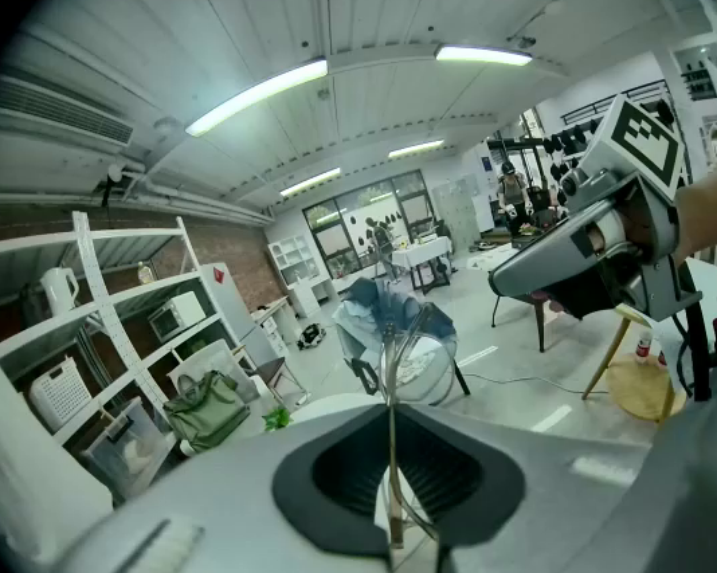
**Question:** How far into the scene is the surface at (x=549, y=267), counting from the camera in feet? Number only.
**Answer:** 0.3

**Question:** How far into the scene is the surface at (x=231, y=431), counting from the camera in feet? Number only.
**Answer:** 3.0

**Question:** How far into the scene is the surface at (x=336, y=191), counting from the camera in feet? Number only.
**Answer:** 15.7

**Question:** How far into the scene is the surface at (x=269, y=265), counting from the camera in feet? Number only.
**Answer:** 15.4

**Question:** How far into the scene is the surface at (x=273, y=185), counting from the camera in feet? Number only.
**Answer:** 12.4

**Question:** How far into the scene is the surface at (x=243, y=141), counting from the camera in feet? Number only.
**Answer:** 7.2

